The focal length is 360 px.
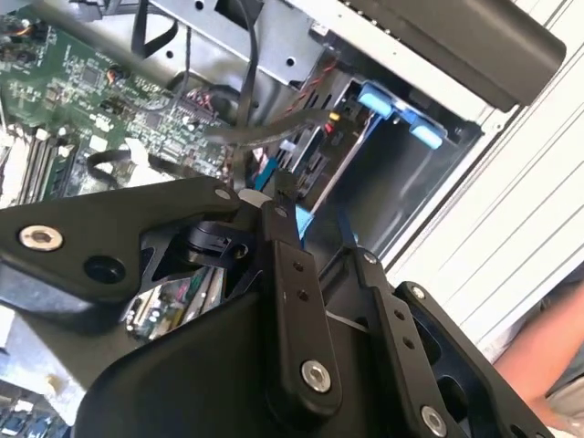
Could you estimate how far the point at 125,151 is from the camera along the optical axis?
0.23 metres

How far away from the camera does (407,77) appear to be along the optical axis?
157 millimetres

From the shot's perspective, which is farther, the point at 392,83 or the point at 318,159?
the point at 318,159

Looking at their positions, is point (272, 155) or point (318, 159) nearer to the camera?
point (318, 159)

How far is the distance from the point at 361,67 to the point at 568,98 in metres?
0.27

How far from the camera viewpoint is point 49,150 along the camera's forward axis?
0.31m

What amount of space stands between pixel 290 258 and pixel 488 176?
337 millimetres

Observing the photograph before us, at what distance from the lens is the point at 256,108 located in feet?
1.05

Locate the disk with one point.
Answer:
[315,228]

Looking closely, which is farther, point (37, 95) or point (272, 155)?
point (37, 95)

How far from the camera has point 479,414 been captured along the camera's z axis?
0.278 ft

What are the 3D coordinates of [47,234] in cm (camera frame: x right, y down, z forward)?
(-4.5, 0.3, 6.7)

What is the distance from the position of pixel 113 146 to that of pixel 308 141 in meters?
0.21

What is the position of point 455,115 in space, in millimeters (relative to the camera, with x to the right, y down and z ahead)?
(81, -51, 176)

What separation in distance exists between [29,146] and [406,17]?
1.067 ft

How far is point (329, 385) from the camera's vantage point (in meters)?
0.06

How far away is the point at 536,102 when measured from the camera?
32.9cm

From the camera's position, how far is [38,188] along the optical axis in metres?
0.32
